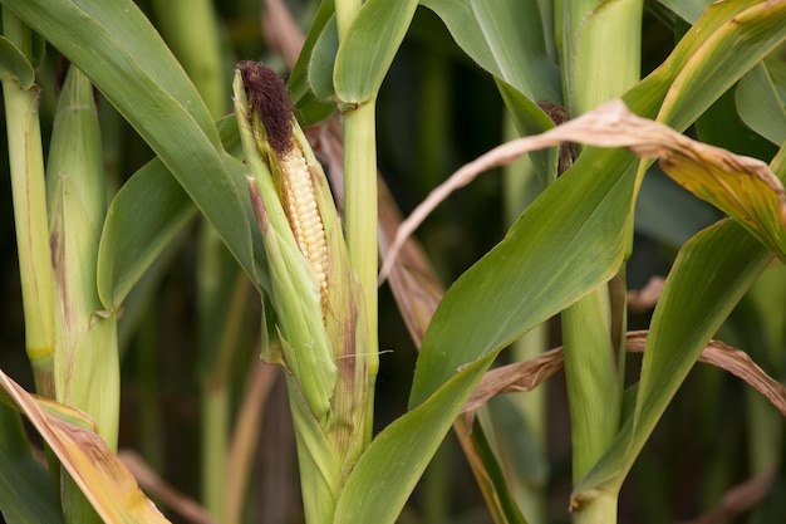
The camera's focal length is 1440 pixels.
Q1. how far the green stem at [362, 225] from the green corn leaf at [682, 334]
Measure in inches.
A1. The distance is about 7.8 inches.

